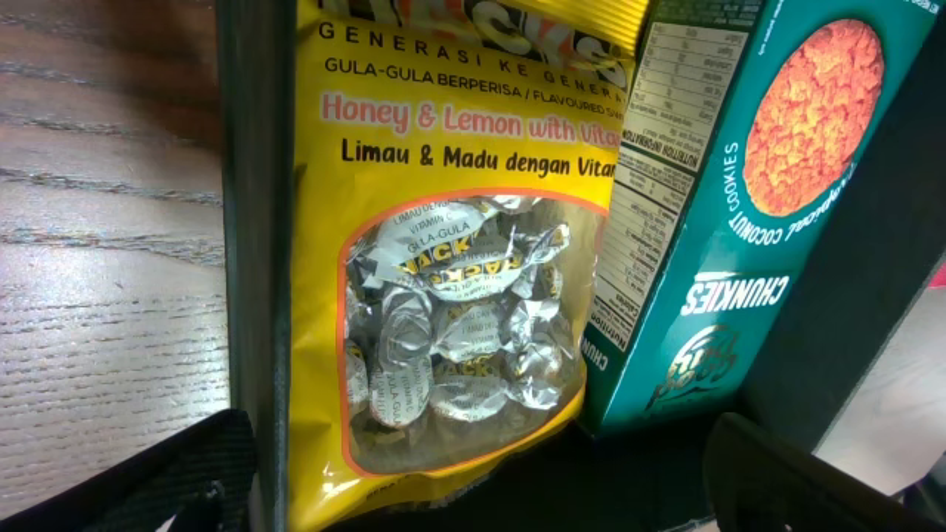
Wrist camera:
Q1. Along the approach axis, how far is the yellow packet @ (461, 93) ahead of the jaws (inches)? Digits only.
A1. 1.4

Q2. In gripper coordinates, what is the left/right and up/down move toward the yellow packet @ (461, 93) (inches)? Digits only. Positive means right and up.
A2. -0.1, 2.4

